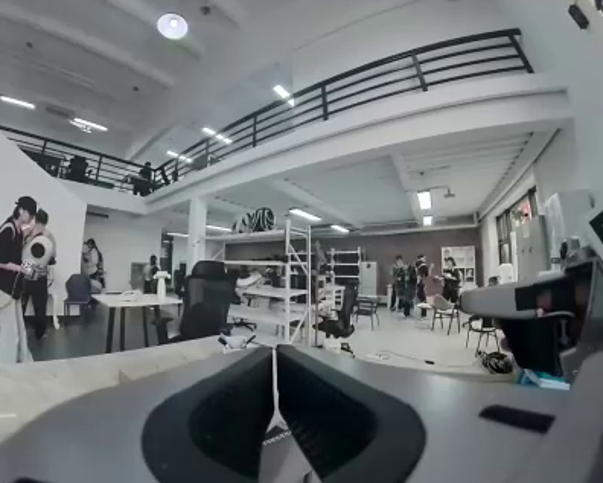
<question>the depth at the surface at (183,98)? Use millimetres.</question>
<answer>4369 millimetres or so.</answer>
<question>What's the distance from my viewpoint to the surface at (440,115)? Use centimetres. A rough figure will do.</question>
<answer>The depth is 196 centimetres.</answer>
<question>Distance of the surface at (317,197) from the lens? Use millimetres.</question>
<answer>Roughly 4468 millimetres from the viewpoint.</answer>
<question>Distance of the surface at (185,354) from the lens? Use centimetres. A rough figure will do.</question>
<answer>81 centimetres.</answer>
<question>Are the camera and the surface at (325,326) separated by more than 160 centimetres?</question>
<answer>Yes.</answer>
